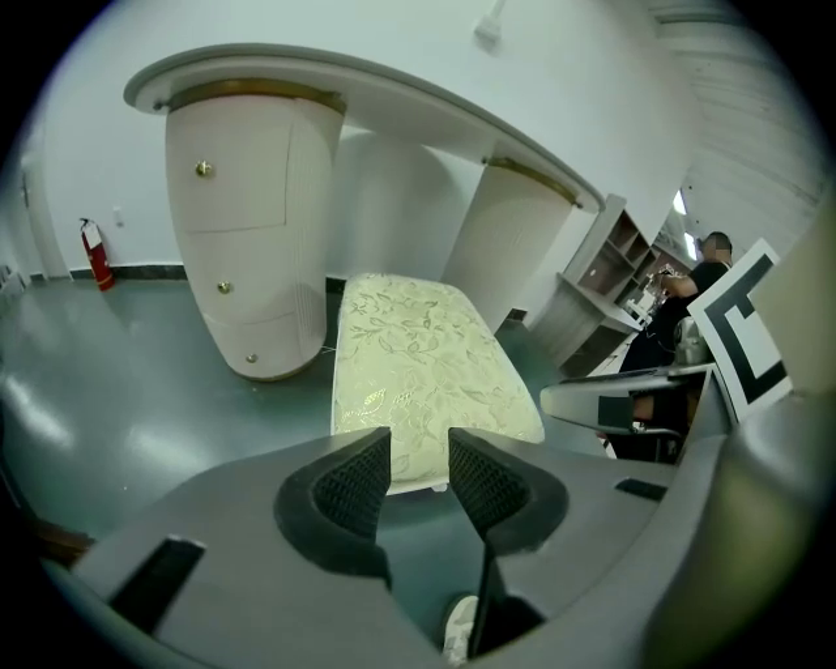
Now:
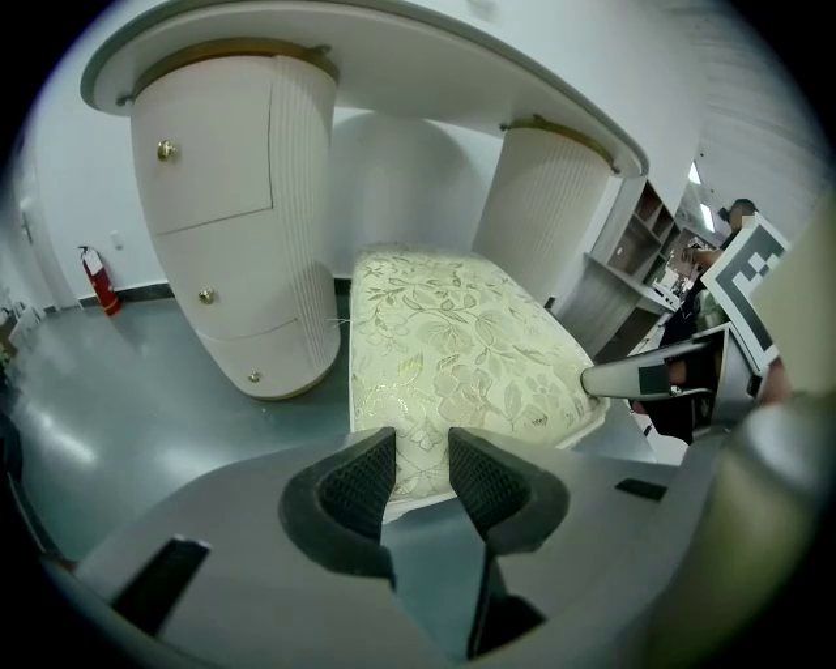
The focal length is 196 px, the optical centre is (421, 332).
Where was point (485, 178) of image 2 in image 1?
[465, 199]
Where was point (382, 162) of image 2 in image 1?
[378, 175]
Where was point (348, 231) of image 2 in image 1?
[341, 234]
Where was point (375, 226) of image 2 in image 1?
[366, 232]
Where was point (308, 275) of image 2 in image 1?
[307, 279]
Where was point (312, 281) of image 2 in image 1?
[309, 285]
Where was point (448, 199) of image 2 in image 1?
[435, 214]
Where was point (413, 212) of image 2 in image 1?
[402, 222]
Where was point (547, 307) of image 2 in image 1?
[520, 318]
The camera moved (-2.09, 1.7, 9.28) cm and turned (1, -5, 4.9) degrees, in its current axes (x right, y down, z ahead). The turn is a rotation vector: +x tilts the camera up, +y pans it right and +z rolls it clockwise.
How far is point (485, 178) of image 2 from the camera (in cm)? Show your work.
In image 1: (465, 199)
Lens distortion: too large to triangulate
Depth by eye ≈ 61.7 cm
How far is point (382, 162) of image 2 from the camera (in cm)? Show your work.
In image 1: (378, 175)
Lens distortion: too large to triangulate
Depth by eye ≈ 54.4 cm
